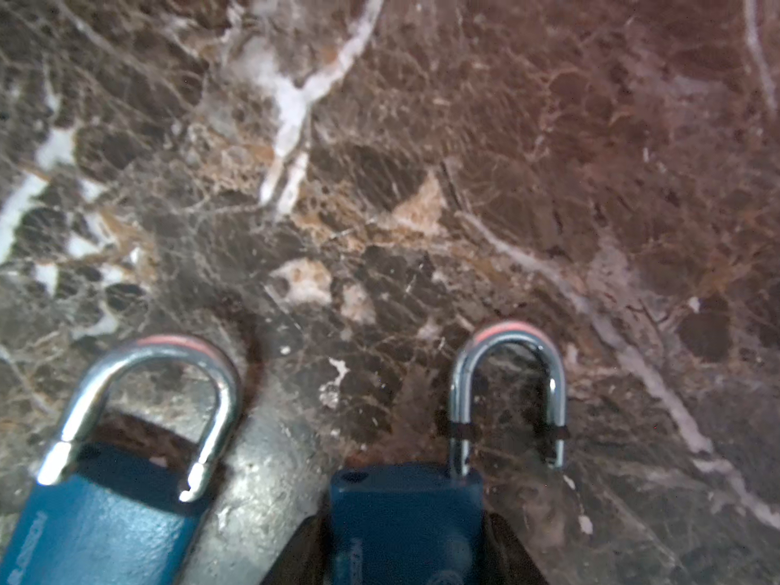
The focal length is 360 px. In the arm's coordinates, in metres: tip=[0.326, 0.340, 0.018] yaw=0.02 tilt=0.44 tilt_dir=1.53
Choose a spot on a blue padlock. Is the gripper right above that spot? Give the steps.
Blue padlock: at (111, 515)
Where the gripper would land: (395, 534)
Gap right in the picture ≈ -0.064 m
Gap up in the picture ≈ 0.012 m
Picture right, in the arm's axes = (cos(yaw), sin(yaw)) = (cos(0.02), sin(0.02)) = (1.000, 0.020)
Picture up, in the arm's axes = (-sin(yaw), cos(yaw)) = (-0.020, 1.000)
Move = gap right × picture right + gap up × picture up = -0.064 × (1.000, 0.020) + 0.012 × (-0.020, 1.000) = (-0.064, 0.011) m
Target = tip + move = (0.326, 0.340) + (-0.064, 0.011) = (0.262, 0.351) m
Length of the move = √((-0.064)² + 0.011²) = 0.065 m
Lined up (within 0.02 m)? 0.065 ≥ 0.02, so no
